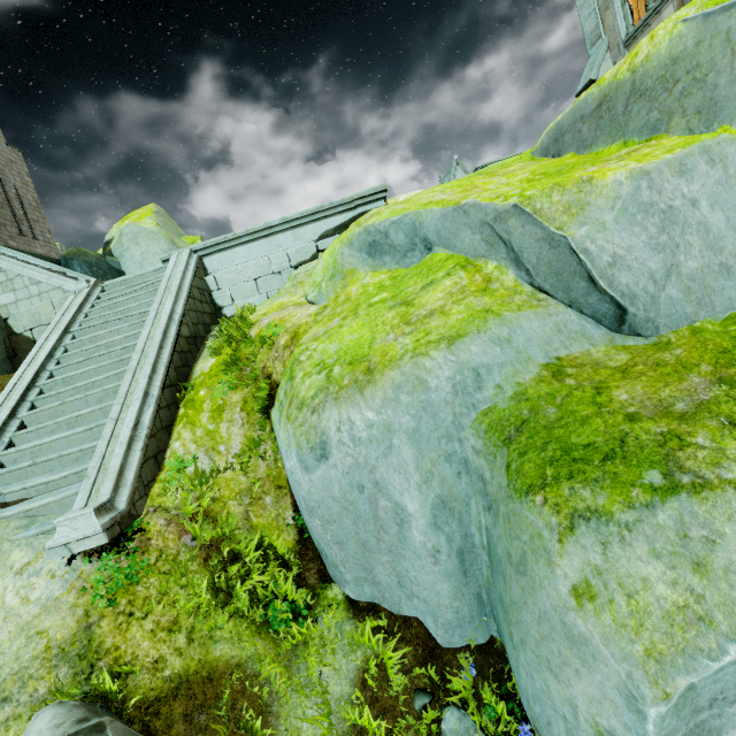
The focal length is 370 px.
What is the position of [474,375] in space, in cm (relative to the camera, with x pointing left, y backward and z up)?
(-107, -371, -8)

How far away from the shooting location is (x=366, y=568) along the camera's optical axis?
13.6 ft

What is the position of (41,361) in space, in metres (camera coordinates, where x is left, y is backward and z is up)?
(6.36, -7.18, 0.12)

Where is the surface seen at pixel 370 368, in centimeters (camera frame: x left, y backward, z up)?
(-3, -412, -1)

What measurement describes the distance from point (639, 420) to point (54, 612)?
593 cm

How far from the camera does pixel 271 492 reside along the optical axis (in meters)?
5.30

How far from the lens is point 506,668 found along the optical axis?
3.56m

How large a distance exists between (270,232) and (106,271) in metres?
11.3

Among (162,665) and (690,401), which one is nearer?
(690,401)

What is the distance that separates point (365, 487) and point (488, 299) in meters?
2.51

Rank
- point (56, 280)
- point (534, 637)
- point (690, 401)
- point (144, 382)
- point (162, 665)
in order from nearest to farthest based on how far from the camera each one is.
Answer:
point (534, 637) < point (690, 401) < point (162, 665) < point (144, 382) < point (56, 280)

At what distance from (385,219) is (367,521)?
16.5ft

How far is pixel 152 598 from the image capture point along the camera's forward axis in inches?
150

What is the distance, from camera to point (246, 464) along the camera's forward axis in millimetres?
5477

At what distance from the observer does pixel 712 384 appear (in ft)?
9.64

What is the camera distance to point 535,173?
6.27 metres

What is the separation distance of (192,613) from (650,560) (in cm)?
418

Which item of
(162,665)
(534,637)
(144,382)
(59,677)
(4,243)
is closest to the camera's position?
(534,637)

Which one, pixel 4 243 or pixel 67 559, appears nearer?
pixel 67 559

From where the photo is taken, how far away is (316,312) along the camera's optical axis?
6621 millimetres

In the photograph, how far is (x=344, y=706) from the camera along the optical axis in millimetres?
3492

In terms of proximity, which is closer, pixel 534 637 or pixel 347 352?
pixel 534 637

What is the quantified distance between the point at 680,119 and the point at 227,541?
7.53 m
